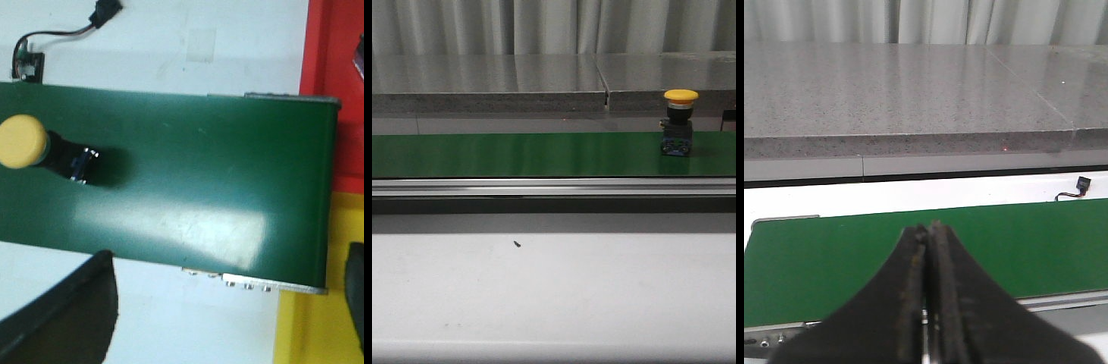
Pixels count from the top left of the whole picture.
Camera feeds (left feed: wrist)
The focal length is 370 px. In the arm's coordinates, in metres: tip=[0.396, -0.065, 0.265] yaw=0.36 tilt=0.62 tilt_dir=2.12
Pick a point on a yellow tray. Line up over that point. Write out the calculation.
Yellow tray: pixel (321, 333)
Where the gripper would land: (267, 271)
Offset right in the picture ≈ 0.041 m
Offset up in the picture ≈ -0.055 m
Picture right, in the arm's axes = (cos(yaw), sin(yaw)) = (cos(0.36), sin(0.36)) = (0.936, 0.352)
Picture up, in the arm's axes = (-sin(yaw), cos(yaw)) = (-0.352, 0.936)
Move = offset right × picture right + offset up × picture up = 0.041 × (0.936, 0.352) + (-0.055) × (-0.352, 0.936) = (0.058, -0.037) m
Target = tip + move = (0.396, -0.065) + (0.058, -0.037) = (0.454, -0.102) m
Distance to move = √(0.058² + (-0.037)²) = 0.069 m
Lined up already (within 0.02 m)? 0.069 ≥ 0.02, so no
